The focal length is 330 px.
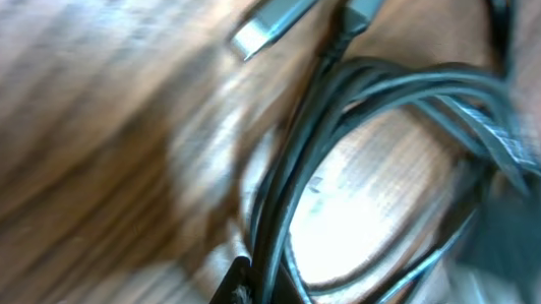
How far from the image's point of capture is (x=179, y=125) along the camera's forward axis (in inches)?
3.62

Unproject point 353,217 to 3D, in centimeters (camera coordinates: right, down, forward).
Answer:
(3.2, 2.5, 12.7)

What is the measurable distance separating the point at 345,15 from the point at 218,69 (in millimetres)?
44

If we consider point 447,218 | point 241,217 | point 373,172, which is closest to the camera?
point 241,217

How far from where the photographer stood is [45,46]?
75 millimetres

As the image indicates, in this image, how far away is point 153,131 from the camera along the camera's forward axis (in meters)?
0.089

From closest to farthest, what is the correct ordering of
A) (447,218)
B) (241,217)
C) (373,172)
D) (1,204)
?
(1,204) → (241,217) → (373,172) → (447,218)

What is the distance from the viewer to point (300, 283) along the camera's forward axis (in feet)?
0.389

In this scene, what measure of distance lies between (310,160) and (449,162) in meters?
0.081

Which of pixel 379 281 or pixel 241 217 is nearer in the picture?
pixel 241 217

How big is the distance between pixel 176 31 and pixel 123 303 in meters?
0.079

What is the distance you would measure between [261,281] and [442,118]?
0.326 feet

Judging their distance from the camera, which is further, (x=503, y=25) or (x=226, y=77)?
(x=503, y=25)

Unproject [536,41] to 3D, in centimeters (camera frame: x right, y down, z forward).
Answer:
(11.9, -5.0, 15.0)

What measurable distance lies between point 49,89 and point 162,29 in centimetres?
3.1

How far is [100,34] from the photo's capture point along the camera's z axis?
0.260 feet

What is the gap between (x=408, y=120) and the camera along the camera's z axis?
0.128m

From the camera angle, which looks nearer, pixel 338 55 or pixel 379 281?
pixel 338 55

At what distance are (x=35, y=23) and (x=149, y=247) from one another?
0.064 meters

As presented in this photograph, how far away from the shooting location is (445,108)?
5.24 inches

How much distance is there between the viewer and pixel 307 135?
100 millimetres

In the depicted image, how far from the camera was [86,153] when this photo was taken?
0.083 metres

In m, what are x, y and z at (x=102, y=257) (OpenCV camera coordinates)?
(-0.047, 0.029, 0.090)
